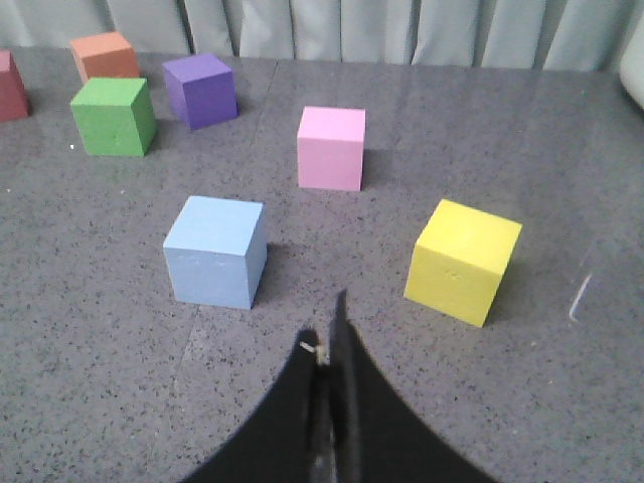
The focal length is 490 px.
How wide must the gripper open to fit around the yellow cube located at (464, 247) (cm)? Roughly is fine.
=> Around 6 centimetres
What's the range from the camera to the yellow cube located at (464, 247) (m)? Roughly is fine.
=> Around 0.35 metres
